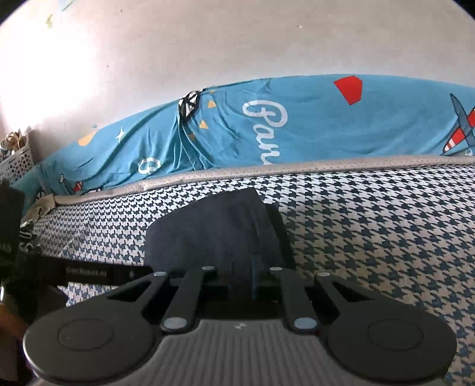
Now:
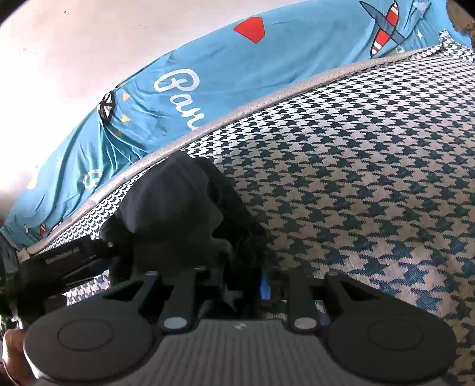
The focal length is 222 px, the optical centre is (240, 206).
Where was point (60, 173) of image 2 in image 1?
[117, 146]
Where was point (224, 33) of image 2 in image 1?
[324, 83]
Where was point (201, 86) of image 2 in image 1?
[286, 126]
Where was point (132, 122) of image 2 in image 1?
[209, 131]
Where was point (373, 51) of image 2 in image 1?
[446, 148]
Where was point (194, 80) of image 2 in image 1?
[282, 118]
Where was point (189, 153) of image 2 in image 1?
[256, 188]
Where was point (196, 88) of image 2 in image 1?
[282, 126]
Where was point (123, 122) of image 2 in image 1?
[200, 128]
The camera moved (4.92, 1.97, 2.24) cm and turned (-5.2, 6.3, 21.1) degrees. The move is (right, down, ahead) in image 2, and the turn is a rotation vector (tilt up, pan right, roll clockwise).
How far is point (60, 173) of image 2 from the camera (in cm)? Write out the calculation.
Same point in image 1: (117, 146)
Lens distortion: too large to triangulate
Depth by eye ≈ 41.3 cm
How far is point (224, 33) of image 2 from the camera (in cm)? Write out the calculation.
Same point in image 1: (324, 83)
Lens distortion: too large to triangulate
Depth by eye ≈ 31.9 cm
